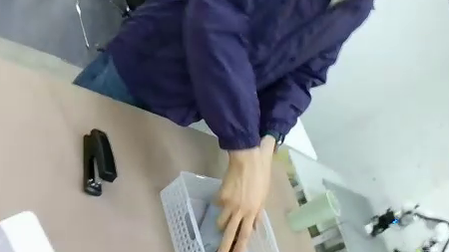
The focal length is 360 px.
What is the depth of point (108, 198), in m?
0.61
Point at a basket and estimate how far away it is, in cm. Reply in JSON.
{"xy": [187, 198], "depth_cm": 65.9}
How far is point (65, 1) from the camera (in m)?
2.27
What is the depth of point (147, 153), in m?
0.76
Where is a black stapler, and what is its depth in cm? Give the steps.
Position in the image: (98, 151)
Edge pixels: (99, 130), (99, 195)
Size in pixels = 195 - 130 = 65 px
Actual size: about 11.4 cm
Depth = focal length * actual size / size in pixels = 360 * 11.4 / 65 = 63.1 cm
